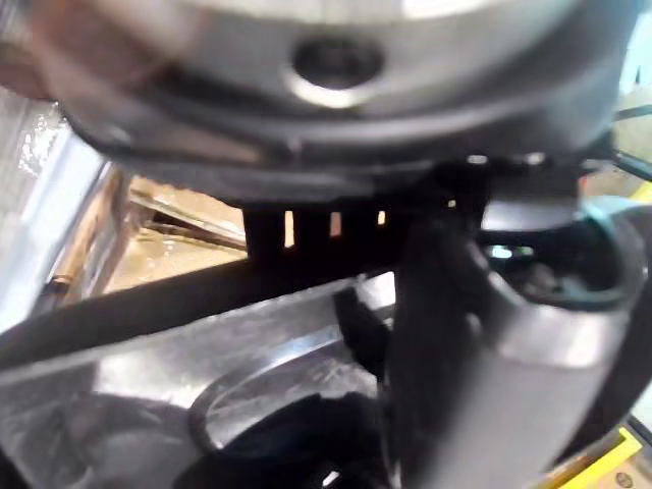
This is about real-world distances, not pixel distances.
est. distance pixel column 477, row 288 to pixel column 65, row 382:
4.5 in
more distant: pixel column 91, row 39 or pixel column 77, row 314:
pixel column 77, row 314
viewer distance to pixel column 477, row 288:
1.8 in
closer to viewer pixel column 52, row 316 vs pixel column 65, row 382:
pixel column 52, row 316
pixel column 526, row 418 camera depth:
1.8 in
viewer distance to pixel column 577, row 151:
1.9 in
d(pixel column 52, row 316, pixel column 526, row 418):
3.6 in
